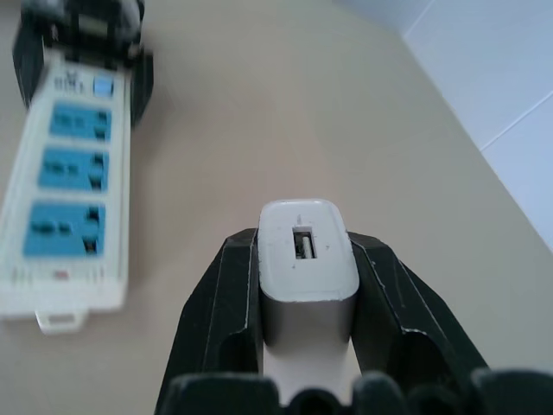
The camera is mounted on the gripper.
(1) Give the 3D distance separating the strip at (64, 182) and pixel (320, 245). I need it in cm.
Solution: approximately 17.8 centimeters
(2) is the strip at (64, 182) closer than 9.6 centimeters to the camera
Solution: no
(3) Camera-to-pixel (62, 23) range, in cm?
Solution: approximately 25.3 centimeters
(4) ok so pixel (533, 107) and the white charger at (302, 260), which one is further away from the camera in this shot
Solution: pixel (533, 107)
